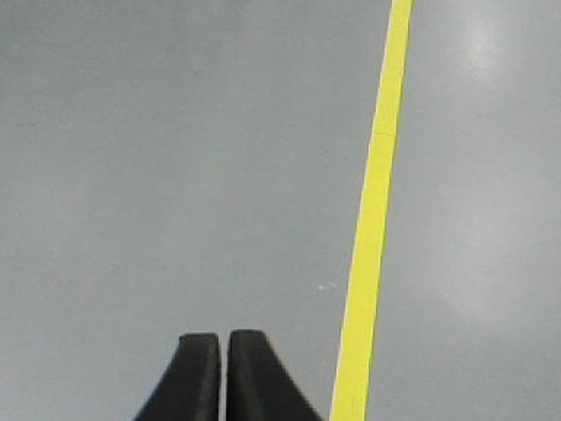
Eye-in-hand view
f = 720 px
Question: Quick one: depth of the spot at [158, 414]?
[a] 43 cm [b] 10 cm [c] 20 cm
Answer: b

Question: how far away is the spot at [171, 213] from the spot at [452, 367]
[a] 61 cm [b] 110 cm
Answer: a

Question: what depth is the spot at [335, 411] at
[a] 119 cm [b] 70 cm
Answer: a

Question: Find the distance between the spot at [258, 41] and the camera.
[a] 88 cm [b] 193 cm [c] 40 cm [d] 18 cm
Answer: b

